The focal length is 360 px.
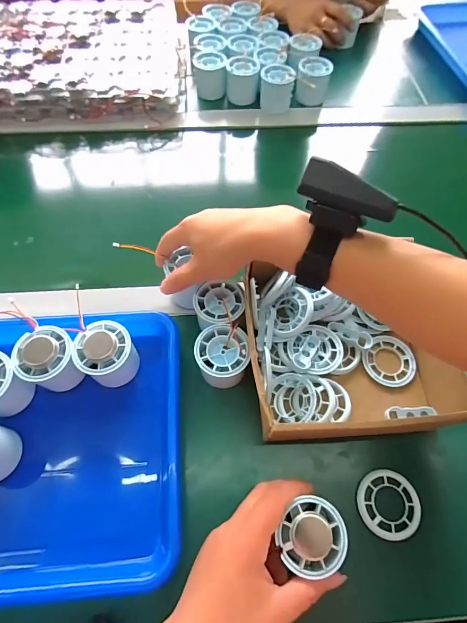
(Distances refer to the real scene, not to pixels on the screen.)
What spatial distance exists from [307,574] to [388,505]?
10.9cm

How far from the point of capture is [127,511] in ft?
1.334

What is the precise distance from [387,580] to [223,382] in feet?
0.901

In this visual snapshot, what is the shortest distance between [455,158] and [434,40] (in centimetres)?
39.5

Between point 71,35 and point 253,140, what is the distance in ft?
1.140

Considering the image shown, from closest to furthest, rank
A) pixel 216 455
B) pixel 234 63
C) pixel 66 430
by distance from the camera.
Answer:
pixel 216 455 → pixel 66 430 → pixel 234 63

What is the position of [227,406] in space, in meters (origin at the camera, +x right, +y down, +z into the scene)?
(-0.006, 0.101, 0.380)

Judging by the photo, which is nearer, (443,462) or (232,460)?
(232,460)

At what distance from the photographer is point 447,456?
397mm

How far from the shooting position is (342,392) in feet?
1.202

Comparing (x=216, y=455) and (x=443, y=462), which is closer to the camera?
(x=216, y=455)

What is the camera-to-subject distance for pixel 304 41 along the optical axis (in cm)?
61.5

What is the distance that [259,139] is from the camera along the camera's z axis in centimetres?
64.9

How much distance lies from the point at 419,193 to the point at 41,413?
4.013ft

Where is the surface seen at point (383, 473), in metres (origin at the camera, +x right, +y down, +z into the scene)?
(0.146, 0.157, 0.345)

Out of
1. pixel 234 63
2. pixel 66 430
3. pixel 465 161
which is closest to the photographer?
pixel 66 430

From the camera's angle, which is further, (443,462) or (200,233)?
(443,462)

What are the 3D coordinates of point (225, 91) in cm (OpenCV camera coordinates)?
(-1.3, -37.7, 61.1)

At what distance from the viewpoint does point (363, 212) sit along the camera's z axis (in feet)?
0.812

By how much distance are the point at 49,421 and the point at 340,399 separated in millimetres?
311

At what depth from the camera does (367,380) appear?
0.388 meters

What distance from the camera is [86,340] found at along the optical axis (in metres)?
0.341

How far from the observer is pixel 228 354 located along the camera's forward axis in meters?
0.358
